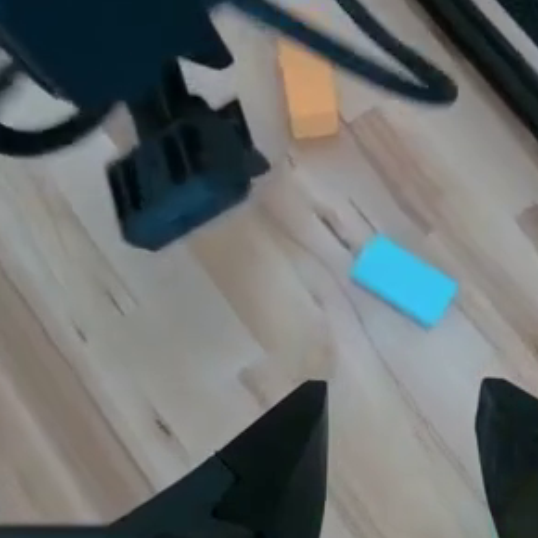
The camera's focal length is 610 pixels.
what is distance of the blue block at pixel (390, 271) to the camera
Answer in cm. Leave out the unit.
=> 36.5
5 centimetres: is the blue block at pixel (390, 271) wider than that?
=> no
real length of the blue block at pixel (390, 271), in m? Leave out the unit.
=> 0.061
